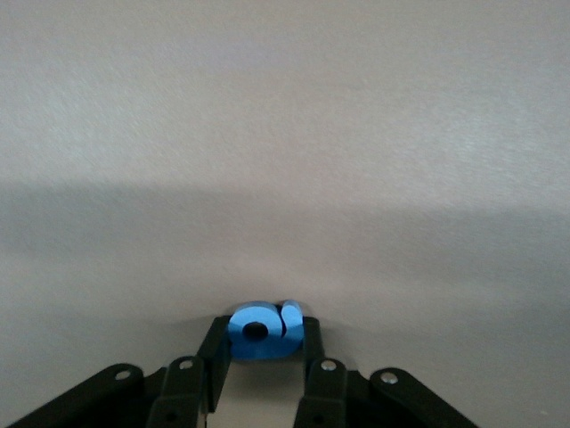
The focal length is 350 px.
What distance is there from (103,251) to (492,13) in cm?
19.5

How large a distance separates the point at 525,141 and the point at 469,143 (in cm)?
2.3

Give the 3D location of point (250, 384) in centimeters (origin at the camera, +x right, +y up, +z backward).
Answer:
(-1.7, -7.7, -15.8)

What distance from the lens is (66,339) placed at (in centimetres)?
15.8

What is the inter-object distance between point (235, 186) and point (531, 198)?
0.128 m

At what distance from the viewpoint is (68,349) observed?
0.159 meters

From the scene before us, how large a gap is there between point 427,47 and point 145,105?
0.122 m

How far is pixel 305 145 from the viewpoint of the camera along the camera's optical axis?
0.149 metres

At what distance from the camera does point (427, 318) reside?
153mm

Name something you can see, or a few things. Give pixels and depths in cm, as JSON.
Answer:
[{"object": "small blue rounded lowercase letter", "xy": [267, 347], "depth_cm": 14.6}]

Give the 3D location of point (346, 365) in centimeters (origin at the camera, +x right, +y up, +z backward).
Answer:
(2.6, -6.7, -15.6)

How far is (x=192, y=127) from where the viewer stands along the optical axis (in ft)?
0.489

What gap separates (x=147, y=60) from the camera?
0.147 m

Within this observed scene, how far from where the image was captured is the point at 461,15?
0.468 ft

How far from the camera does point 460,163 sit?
0.147 metres
